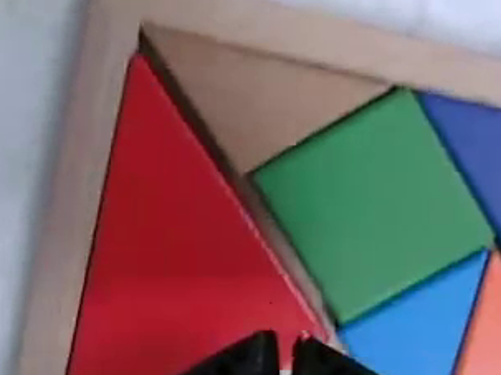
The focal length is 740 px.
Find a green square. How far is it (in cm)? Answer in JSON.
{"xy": [374, 208], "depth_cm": 14.1}
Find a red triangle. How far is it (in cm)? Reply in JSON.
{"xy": [184, 275], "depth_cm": 14.6}
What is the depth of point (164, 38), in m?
0.140
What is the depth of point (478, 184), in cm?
14.1
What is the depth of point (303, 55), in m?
0.139
